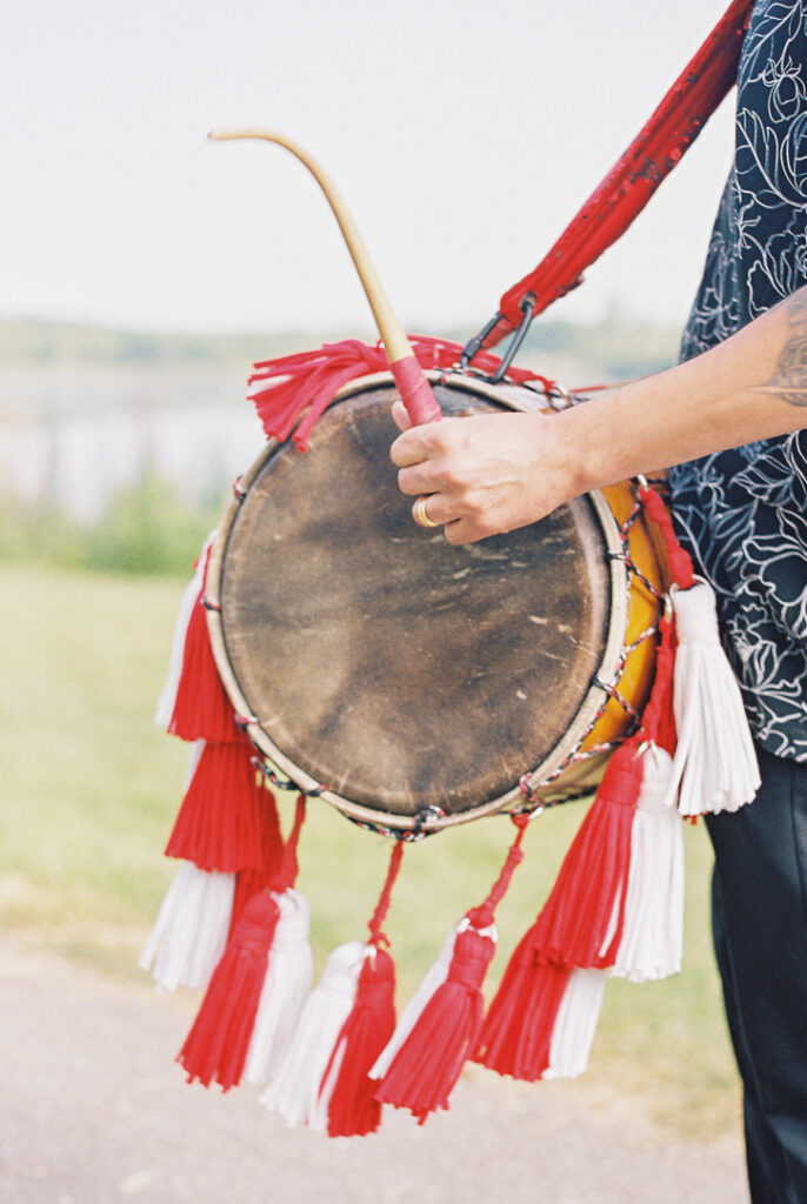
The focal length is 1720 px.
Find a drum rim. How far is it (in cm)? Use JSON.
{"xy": [573, 728], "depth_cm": 121.8}
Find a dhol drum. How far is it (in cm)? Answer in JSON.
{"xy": [426, 626], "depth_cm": 125.8}
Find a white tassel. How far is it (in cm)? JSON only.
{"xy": [707, 713], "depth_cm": 119.1}
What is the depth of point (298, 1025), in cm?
136.2
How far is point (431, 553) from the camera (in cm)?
125.8
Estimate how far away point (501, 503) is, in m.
1.104
